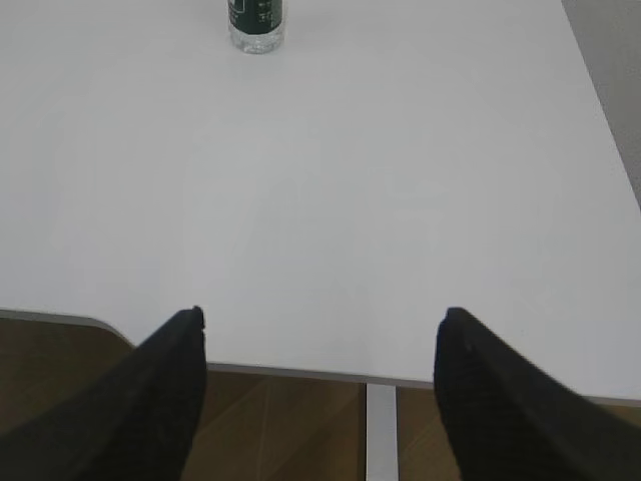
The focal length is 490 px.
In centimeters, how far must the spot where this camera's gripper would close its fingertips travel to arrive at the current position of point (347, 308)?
25.4

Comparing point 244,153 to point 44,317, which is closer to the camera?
point 44,317

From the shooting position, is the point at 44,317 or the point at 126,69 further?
the point at 126,69

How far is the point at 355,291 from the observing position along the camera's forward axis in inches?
14.95

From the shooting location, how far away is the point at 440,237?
41.5 centimetres

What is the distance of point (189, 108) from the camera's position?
1.557ft

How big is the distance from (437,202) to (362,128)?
0.107 metres

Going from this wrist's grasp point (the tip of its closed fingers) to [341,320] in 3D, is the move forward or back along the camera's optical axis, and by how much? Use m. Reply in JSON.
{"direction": "forward", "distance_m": 0.245}

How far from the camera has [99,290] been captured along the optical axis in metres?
0.363

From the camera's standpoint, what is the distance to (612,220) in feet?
1.441

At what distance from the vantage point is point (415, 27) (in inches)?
22.85

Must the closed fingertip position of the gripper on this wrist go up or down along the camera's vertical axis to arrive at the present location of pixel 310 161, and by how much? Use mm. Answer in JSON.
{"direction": "up", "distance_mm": 81}

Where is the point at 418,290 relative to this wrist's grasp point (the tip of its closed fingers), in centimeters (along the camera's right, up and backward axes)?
(7.6, -2.8, -26.4)

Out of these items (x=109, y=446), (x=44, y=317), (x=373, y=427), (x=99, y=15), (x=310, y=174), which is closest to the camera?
(x=109, y=446)

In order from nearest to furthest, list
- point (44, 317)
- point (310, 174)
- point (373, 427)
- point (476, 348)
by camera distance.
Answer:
point (476, 348), point (44, 317), point (310, 174), point (373, 427)

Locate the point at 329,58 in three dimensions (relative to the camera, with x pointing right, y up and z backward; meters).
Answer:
(0.006, 0.179, -0.537)

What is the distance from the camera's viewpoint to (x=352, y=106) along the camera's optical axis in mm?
497

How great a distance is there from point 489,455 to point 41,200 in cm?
40.9

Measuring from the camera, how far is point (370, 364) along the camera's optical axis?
34.9 cm

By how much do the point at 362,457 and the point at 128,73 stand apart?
83.4 centimetres

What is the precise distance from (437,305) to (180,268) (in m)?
0.199

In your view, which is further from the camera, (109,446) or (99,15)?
(99,15)

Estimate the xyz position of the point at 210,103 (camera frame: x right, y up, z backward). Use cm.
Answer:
(-11.0, 11.6, -48.1)

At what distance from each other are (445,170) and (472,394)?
38.0cm

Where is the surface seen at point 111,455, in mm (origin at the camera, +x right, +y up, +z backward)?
(-29, -32, -69)

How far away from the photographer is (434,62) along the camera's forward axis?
0.547 metres

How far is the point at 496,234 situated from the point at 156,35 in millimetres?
403
